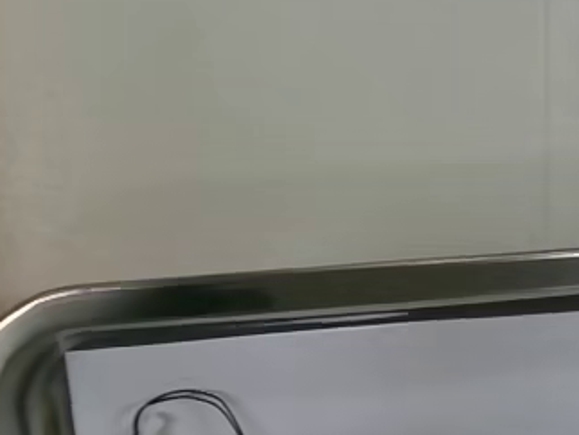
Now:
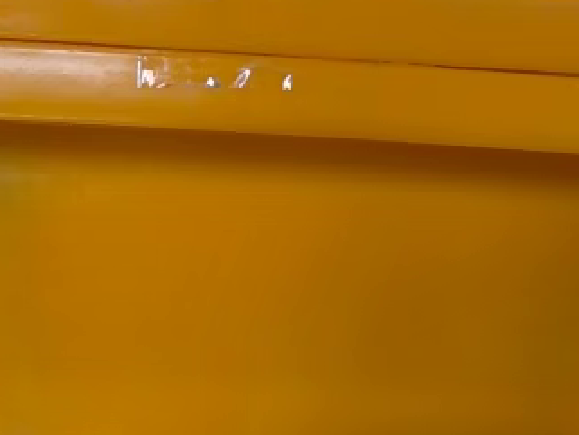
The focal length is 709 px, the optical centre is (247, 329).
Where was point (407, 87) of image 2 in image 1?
out of view
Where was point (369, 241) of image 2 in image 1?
out of view
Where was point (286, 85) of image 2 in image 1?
out of view
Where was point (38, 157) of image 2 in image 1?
out of view
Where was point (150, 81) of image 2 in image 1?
out of view
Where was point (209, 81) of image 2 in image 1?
out of view
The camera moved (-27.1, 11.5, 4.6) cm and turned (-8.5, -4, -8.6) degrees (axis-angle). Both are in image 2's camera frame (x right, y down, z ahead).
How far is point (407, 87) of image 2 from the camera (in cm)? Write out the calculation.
Same point in image 1: out of view, so can't triangulate
Depth ≈ 14.2 cm
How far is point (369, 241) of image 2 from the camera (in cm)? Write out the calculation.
Same point in image 1: out of view, so can't triangulate
Depth ≈ 21.7 cm
